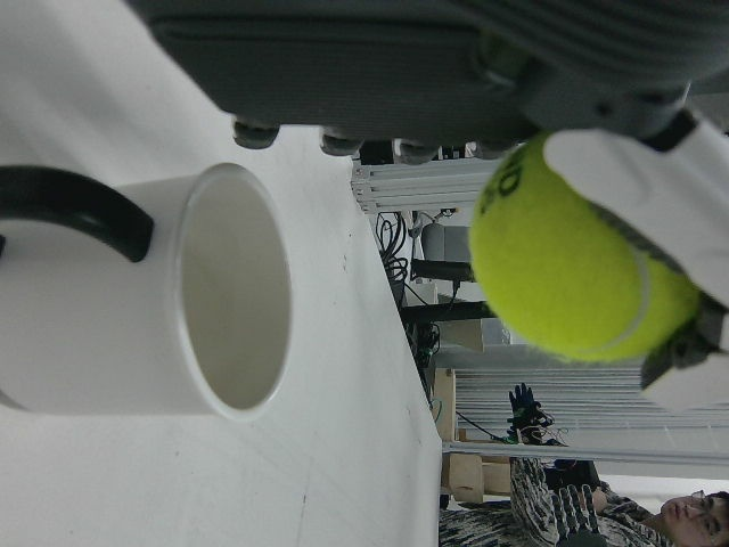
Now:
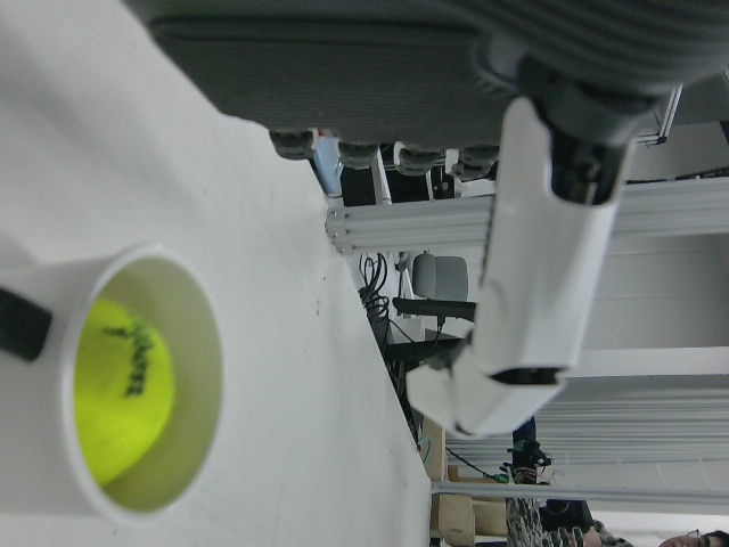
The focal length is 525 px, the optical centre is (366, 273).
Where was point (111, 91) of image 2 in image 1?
out of view
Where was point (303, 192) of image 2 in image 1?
hidden
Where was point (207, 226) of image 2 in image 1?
hidden
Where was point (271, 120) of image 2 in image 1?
on the gripper
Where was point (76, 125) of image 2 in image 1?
out of view
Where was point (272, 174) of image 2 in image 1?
hidden
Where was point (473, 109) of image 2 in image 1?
on the gripper
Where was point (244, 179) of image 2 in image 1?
hidden
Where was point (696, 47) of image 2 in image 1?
on the gripper
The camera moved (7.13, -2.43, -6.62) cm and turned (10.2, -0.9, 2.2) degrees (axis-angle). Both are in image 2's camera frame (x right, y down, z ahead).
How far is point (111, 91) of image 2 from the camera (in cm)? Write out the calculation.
Same point in image 1: out of view, so can't triangulate
Estimated depth: about 30.7 cm
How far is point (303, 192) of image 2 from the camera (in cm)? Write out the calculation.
Same point in image 1: hidden, so can't triangulate
Estimated depth: about 66.1 cm
